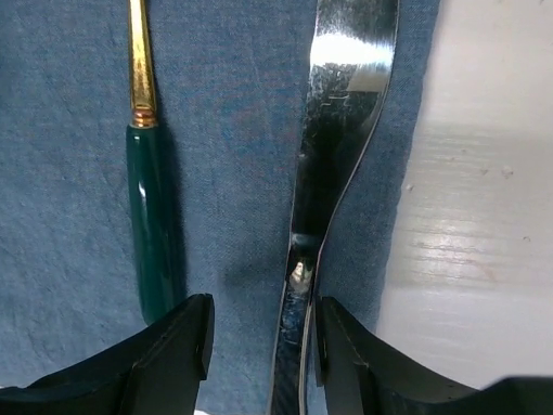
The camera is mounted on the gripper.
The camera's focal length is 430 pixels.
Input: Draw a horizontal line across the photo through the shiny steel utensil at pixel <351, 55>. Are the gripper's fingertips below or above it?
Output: below
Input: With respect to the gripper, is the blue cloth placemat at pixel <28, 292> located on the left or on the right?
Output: left
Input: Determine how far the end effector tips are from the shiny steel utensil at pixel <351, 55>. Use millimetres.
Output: ~84 millimetres
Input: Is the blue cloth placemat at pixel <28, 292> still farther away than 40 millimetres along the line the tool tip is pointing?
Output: no
